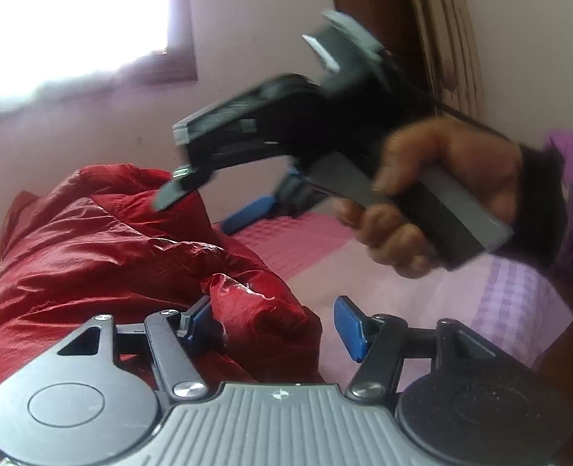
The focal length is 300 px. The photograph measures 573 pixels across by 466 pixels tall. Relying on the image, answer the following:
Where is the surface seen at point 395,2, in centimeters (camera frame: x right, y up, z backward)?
(42.5, 87.4, -84.6)

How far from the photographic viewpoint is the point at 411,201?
14.2cm

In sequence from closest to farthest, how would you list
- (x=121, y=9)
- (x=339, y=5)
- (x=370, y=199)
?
(x=370, y=199) → (x=121, y=9) → (x=339, y=5)

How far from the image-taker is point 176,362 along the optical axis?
70mm

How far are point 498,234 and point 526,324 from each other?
14.4cm

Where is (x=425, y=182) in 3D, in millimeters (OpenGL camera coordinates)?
(68, 24, -135)

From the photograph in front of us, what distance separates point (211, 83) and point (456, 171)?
0.60 m

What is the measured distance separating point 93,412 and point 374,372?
6.6 centimetres

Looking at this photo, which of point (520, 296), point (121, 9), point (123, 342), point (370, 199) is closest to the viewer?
point (123, 342)

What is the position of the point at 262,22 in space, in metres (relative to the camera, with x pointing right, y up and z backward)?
(-0.056, 0.528, -0.623)

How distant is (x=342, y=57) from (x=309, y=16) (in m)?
0.75

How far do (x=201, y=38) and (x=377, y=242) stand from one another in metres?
0.64

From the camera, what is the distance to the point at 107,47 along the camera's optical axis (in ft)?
1.48

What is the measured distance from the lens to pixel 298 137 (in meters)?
0.14

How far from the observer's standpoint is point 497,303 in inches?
8.96

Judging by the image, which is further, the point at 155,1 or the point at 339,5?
the point at 339,5

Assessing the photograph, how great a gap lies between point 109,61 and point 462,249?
2.146ft

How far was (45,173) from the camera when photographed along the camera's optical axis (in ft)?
1.40

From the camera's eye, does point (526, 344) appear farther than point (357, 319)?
Yes

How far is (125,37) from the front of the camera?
0.47 metres

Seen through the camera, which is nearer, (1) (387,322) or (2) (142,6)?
(1) (387,322)

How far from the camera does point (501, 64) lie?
2.704 feet

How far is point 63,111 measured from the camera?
0.43m
